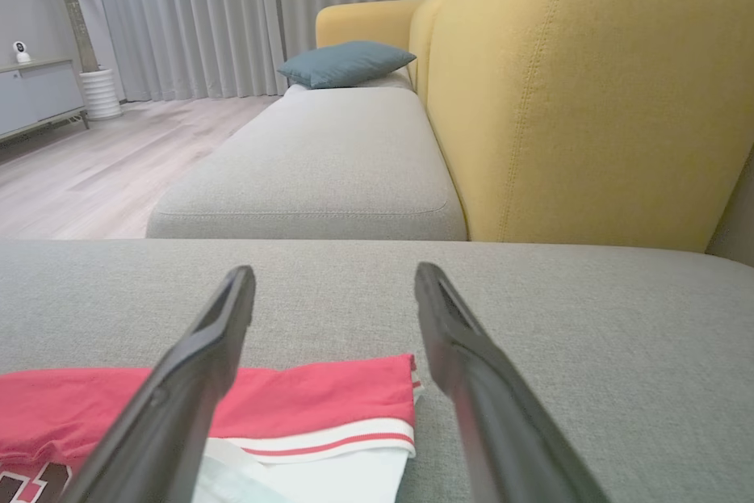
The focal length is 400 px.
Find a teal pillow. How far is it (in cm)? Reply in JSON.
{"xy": [337, 66], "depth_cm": 161.9}
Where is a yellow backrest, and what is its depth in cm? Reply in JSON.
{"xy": [605, 54], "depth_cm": 43.3}
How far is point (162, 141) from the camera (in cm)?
246.3
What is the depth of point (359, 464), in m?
0.208
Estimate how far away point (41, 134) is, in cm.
289.0
